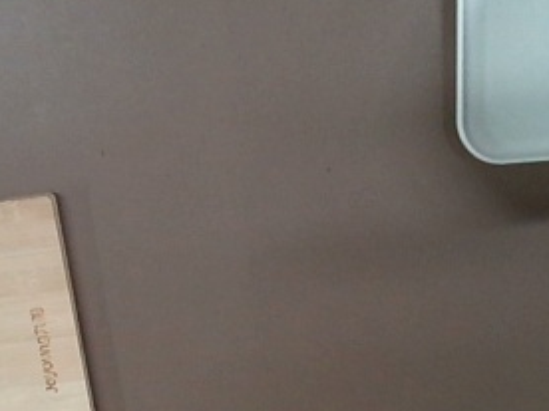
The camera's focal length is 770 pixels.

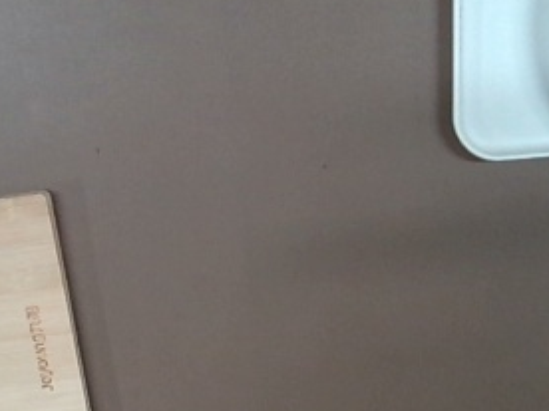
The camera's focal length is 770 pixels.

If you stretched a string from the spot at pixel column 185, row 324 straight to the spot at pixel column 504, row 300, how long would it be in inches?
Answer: 10
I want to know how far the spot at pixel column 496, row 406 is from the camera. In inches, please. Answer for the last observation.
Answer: 25
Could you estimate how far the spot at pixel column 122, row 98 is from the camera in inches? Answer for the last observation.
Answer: 22
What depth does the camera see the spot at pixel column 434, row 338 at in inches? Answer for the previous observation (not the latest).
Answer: 24
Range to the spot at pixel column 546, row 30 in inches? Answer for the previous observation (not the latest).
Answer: 23
